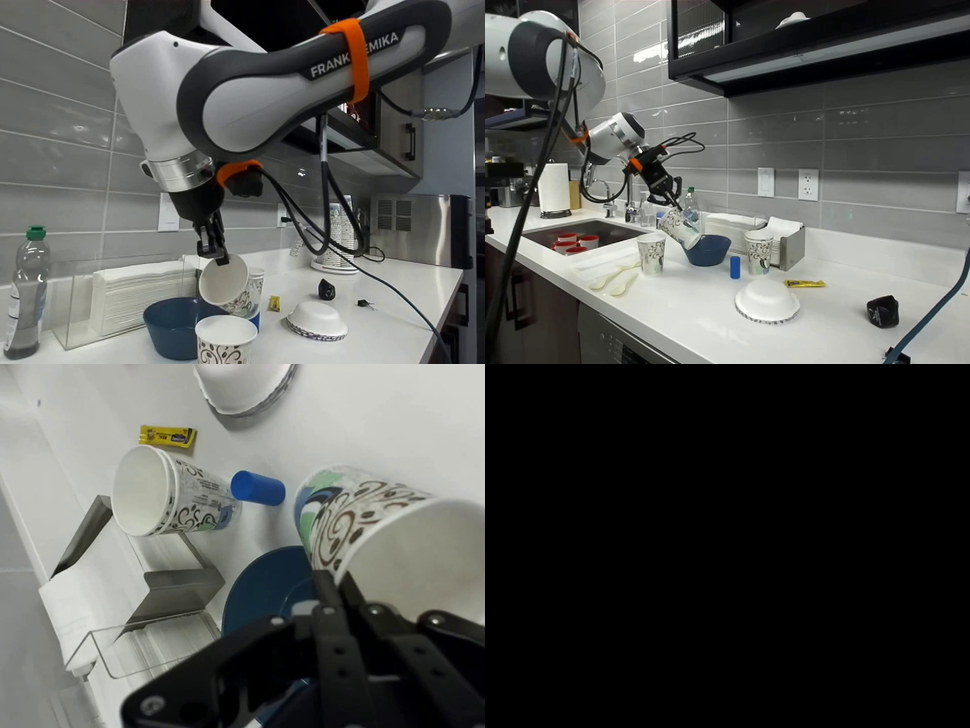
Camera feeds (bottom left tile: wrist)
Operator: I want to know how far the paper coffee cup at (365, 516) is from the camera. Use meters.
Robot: 0.158 m.
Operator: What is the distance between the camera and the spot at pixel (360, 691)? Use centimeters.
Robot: 8.0 cm.
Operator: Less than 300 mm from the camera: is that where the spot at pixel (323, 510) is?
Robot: Yes.
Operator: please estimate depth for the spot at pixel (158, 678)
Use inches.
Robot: 3.8 in.
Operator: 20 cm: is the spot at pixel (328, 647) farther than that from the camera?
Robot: No.
